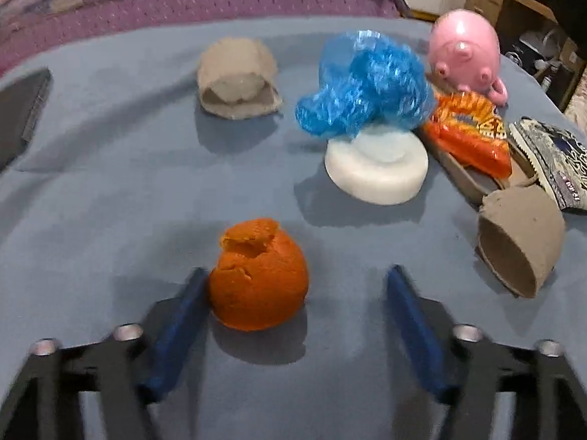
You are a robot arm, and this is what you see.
Operator: If I tell someone standing where the camera is to look right of the pink pig mug to find the orange peel, is that correct advice?
A) yes
B) no
Robot: B
Operator: If they were matching objects, which would take up more pixels in this wrist-camera shot, the orange peel or the pink pig mug?
A) the orange peel
B) the pink pig mug
Robot: A
Operator: If the orange peel is tapped gently on its right side as the camera sees it, so it shifts a bit, are the orange snack wrapper and the orange peel closer together or further apart afterwards?
A) further apart
B) closer together
Robot: A
Operator: Suppose a toy car drives from the pink pig mug straight to the photo's right side. Does it have to cross the middle of the photo?
A) yes
B) no
Robot: B
